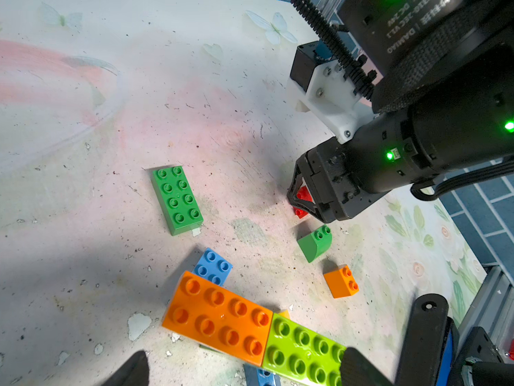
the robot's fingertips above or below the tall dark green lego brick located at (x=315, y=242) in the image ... below
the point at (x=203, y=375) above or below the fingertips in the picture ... below
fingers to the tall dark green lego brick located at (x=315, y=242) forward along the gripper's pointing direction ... 176 mm
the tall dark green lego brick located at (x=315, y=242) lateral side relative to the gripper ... right
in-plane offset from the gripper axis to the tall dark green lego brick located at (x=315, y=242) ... 86 mm to the right / 60 mm down
